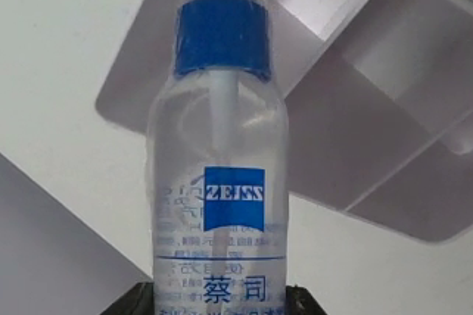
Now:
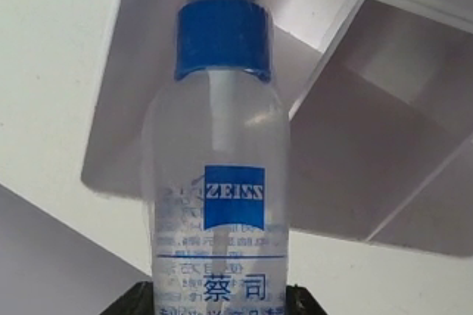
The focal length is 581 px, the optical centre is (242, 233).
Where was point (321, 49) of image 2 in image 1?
[323, 37]
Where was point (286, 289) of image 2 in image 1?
on the gripper
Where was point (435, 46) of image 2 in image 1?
[427, 48]
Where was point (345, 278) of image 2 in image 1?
[305, 266]
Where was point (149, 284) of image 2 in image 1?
on the gripper
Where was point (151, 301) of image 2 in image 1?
on the gripper
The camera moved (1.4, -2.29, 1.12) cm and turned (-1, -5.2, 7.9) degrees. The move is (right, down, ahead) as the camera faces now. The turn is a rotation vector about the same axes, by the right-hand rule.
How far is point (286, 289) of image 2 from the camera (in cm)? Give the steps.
Same point in image 1: it moves with the camera, so can't triangulate
Depth: about 13.7 cm
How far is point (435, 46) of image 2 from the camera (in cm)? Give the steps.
Same point in image 1: (427, 48)
Lens distortion: small
Corrected for the turn = (427, 48) rotated by (1, 5.2, -7.9) degrees = (459, 2)
Parallax in y = 2 - 46 = -44 px
Pixels from centre = 2 - 233 = -231 px
Depth = (focal length * move down - pixels from centre * move ahead) / parallax = (581 * (-2.29) - (-231) * 1.12) / (-44) = (-1330.49 - (-258.72)) / (-44) = -1071.77 / (-44) = 24.4 cm
